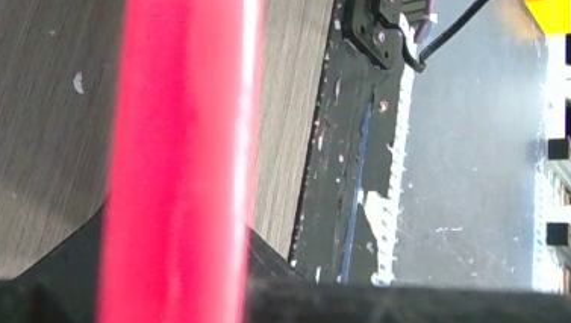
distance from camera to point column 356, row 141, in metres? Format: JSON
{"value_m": 0.52}
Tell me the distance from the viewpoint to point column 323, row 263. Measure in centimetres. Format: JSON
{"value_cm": 47}
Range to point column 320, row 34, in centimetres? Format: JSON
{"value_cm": 49}
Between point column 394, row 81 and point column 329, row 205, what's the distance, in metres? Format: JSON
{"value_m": 0.15}
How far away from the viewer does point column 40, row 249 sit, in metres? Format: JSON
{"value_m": 0.28}
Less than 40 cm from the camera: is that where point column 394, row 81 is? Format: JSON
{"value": false}
